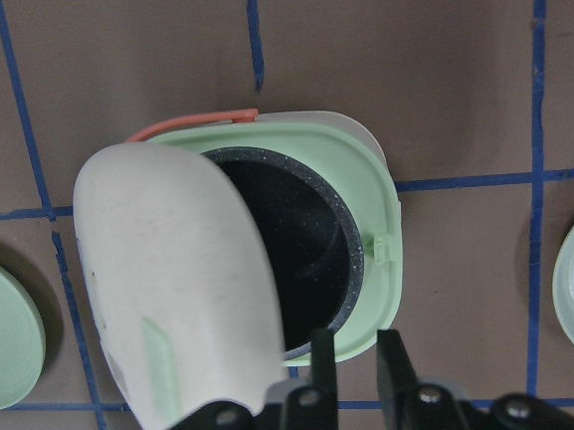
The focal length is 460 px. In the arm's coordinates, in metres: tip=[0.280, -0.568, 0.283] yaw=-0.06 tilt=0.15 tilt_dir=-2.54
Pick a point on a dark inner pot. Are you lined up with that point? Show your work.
Dark inner pot: at (299, 252)
Spot straight below the gripper: (365, 254)
Gap right in the picture ≈ -0.055 m
Gap up in the picture ≈ -0.030 m
Picture right, in the arm's axes = (cos(yaw), sin(yaw)) = (cos(-0.06), sin(-0.06)) = (0.998, -0.060)
Picture up, in the arm's axes = (-sin(yaw), cos(yaw)) = (0.060, 0.998)
Move = gap right × picture right + gap up × picture up = -0.055 × (0.998, -0.060) + (-0.030) × (0.060, 0.998) = (-0.057, -0.027) m
Goal = tip + move = (0.280, -0.568) + (-0.057, -0.027) = (0.223, -0.595) m
Length of the move = √((-0.057)² + (-0.027)²) = 0.063 m
Lined up (within 0.02 m)? 0.063 ≥ 0.02, so no
